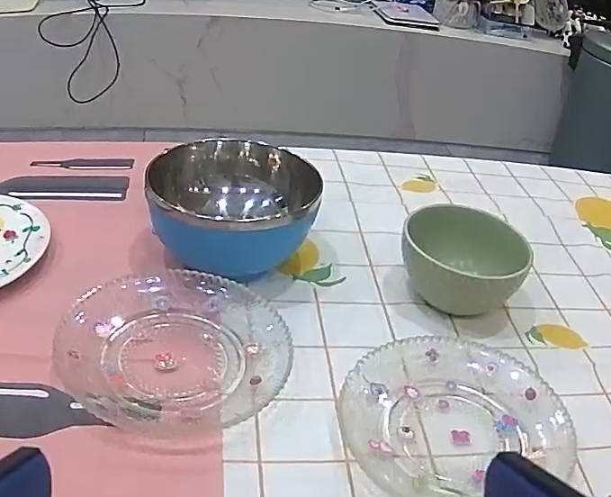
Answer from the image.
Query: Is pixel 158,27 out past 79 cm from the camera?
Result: Yep
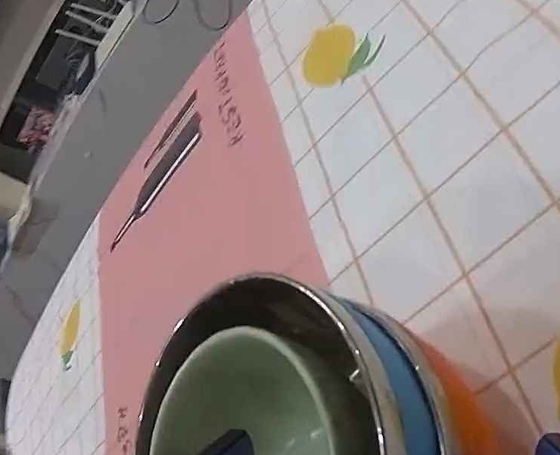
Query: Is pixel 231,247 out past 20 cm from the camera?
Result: Yep
